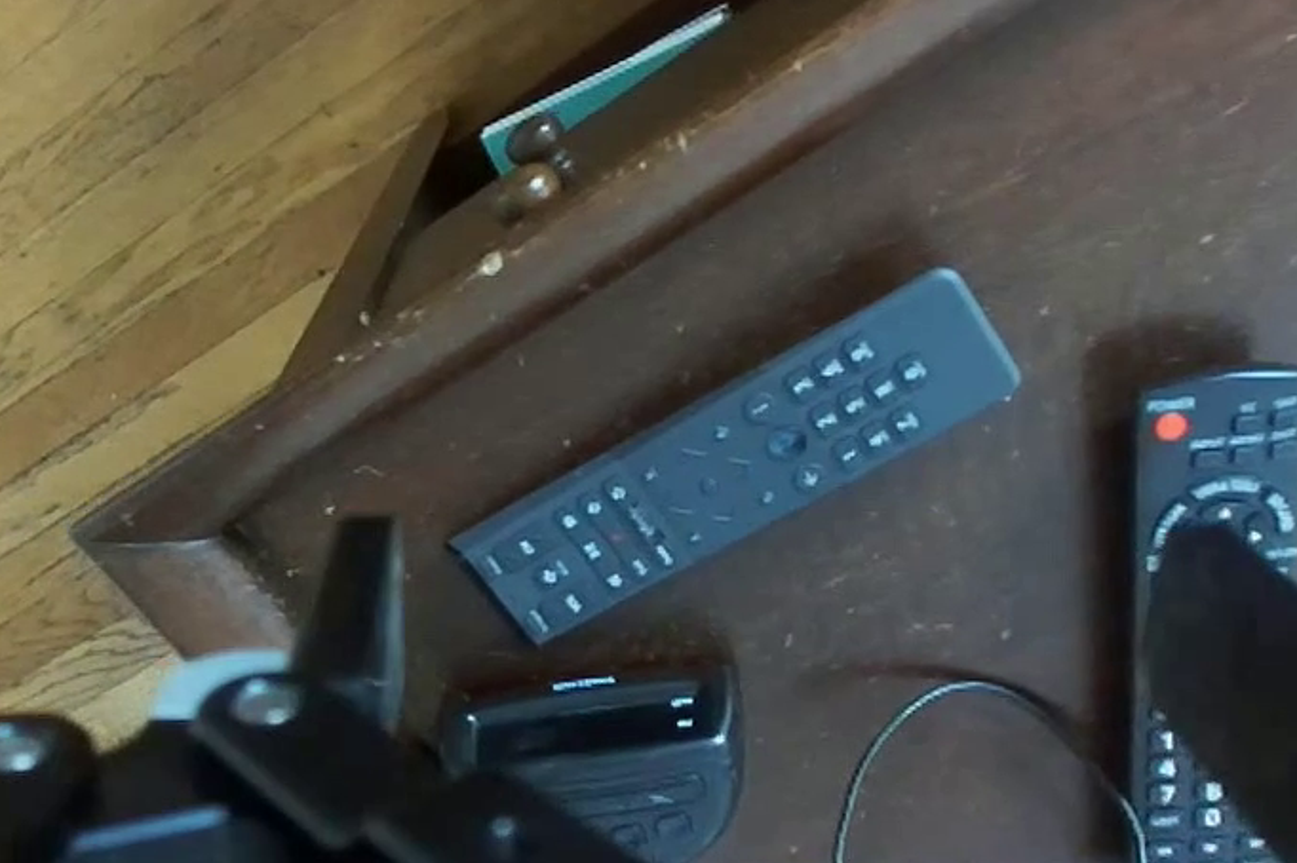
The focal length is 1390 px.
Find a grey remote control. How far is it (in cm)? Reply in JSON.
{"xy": [735, 459], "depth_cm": 41.3}
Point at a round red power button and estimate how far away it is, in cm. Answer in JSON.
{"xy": [1172, 428], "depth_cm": 39.9}
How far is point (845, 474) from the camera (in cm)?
41.1
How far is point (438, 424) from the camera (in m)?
0.438
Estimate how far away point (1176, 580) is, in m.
0.154
